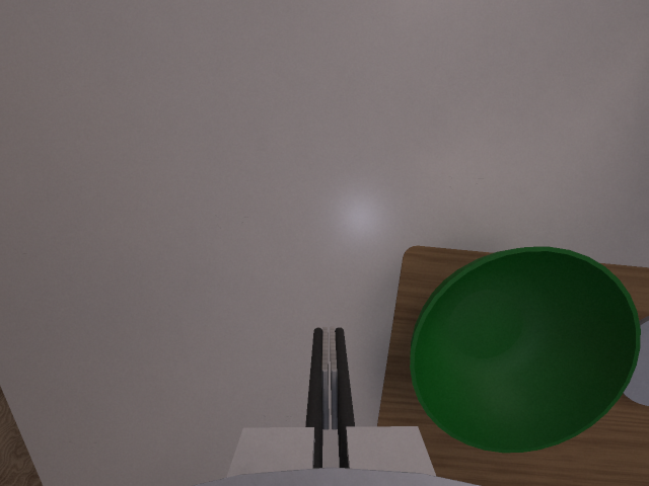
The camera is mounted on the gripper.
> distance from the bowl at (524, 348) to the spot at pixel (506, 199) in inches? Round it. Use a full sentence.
The direct distance between the bowl at (524, 348) and the spot at pixel (506, 199) works out to 5 inches.
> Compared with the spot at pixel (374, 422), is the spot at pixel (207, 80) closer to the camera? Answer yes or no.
yes
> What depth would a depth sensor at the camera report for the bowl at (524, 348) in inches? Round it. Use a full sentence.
From the viewpoint of this photo, the bowl at (524, 348) is 9 inches away.
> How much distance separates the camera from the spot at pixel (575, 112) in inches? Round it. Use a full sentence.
From the lens, the spot at pixel (575, 112) is about 8 inches away.
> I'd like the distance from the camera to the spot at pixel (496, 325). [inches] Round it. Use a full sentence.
The distance between the camera and the spot at pixel (496, 325) comes out to 9 inches.
